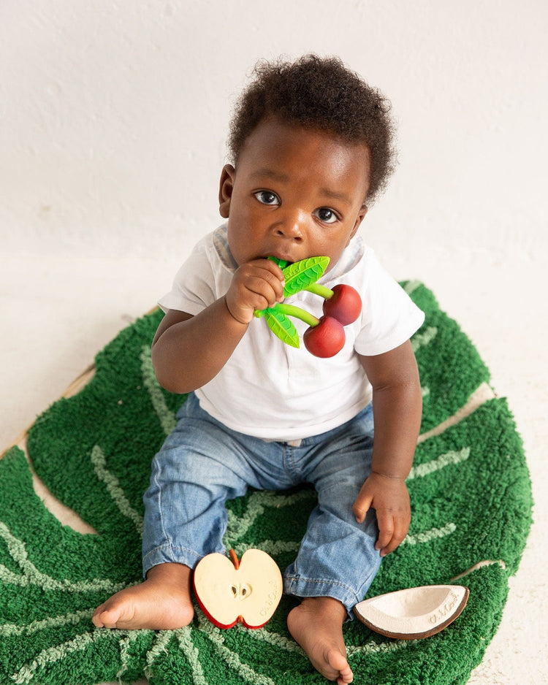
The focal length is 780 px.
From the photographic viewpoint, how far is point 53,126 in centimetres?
158

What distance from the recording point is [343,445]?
1137mm

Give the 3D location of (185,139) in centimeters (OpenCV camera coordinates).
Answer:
(-18, -41, 158)

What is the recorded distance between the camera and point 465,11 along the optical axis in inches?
56.8

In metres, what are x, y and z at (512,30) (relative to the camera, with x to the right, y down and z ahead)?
(0.45, -0.59, 1.47)

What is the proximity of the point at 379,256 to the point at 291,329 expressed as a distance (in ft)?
3.04

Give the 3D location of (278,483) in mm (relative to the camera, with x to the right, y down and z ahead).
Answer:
(6, 212, 1172)

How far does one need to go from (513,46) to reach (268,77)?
768 millimetres

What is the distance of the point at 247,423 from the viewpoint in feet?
3.61

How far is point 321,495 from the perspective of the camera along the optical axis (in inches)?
44.0

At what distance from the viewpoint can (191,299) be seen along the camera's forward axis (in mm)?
1037

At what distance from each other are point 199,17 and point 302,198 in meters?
0.72

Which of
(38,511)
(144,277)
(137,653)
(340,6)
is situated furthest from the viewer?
(144,277)

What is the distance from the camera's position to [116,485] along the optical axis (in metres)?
1.21

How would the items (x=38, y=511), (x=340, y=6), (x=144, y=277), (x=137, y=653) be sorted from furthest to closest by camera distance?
(x=144, y=277) → (x=340, y=6) → (x=38, y=511) → (x=137, y=653)

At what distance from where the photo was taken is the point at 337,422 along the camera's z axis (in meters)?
1.13

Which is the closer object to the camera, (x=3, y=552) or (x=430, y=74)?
(x=3, y=552)

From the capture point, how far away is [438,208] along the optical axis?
1714 millimetres

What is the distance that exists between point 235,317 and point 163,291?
82cm

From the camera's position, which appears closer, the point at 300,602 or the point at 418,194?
the point at 300,602

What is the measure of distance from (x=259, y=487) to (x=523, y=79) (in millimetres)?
965

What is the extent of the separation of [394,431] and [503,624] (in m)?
0.31
